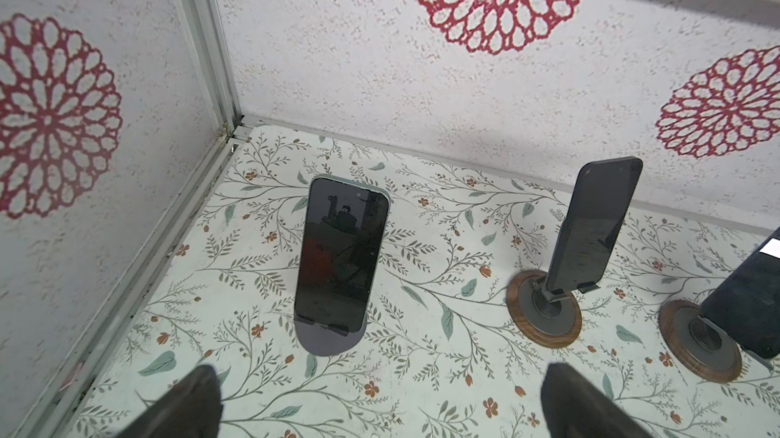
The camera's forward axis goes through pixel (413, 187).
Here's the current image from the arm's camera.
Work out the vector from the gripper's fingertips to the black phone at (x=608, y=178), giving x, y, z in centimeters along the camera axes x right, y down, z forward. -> (21.1, -5.8, 22.9)
